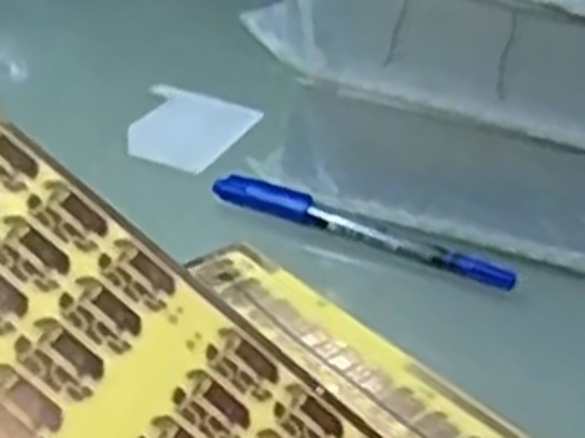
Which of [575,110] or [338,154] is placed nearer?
[575,110]

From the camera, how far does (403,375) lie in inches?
17.44

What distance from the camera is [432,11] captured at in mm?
477

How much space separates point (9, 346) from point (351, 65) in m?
0.273

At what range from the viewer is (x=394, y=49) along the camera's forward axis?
488mm

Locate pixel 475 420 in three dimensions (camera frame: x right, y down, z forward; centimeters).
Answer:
(6.4, 7.1, 42.5)

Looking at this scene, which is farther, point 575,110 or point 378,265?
point 378,265

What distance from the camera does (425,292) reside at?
1.678 ft

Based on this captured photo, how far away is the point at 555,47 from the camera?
18.22 inches

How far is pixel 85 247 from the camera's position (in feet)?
0.927

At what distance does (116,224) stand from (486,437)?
0.184 m

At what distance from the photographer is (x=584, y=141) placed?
18.62 inches

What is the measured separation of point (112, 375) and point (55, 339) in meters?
0.014

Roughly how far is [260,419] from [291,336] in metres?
0.178

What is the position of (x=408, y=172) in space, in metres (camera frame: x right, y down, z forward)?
(0.049, -0.020, 0.511)

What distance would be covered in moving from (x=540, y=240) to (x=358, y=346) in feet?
0.328

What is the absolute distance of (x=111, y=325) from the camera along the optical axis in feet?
0.896

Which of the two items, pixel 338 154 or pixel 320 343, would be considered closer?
pixel 320 343

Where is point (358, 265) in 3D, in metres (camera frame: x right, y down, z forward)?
(0.028, 0.020, 0.519)

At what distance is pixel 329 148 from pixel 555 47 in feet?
0.358

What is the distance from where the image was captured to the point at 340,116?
0.513 meters
